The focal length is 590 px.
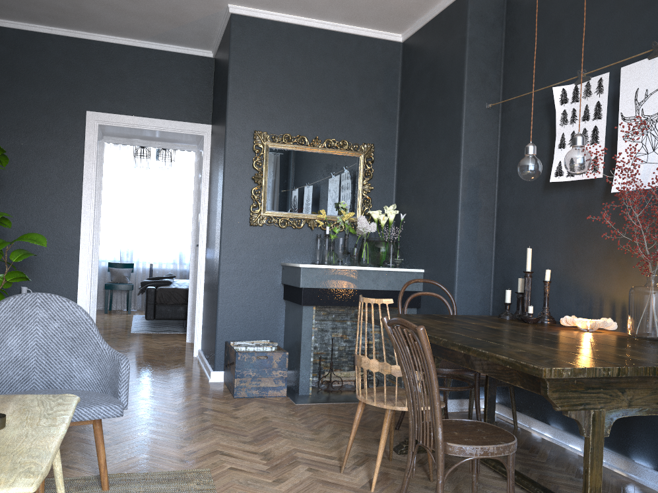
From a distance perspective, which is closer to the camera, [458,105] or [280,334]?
[458,105]

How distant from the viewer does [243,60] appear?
15.6 ft

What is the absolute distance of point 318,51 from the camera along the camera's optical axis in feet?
16.2

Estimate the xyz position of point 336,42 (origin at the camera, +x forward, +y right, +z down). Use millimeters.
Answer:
(4982, 67, -1726)

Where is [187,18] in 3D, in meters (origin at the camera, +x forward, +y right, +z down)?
(5.00, -1.20, -1.93)

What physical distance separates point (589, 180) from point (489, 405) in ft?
4.57

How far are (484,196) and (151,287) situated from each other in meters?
4.63

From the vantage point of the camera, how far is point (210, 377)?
4.62 metres

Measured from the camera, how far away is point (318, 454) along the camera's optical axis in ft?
9.89

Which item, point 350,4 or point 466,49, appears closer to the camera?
point 466,49

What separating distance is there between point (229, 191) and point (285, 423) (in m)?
1.98

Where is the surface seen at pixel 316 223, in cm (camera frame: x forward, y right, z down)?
(487, -10, -19)

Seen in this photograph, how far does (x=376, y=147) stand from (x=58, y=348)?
10.8ft

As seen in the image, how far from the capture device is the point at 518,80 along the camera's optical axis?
13.2 feet

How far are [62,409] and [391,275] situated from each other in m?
3.07

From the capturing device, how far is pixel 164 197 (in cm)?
998

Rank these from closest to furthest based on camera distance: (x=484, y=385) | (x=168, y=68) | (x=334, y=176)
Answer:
(x=484, y=385) → (x=334, y=176) → (x=168, y=68)

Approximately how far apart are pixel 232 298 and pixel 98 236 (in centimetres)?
242

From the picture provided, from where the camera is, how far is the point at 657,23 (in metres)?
2.93

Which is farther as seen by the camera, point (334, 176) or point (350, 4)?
point (334, 176)

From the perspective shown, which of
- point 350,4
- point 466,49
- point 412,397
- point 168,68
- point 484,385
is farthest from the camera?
point 168,68

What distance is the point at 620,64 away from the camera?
10.3ft

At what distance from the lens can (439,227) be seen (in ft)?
14.2
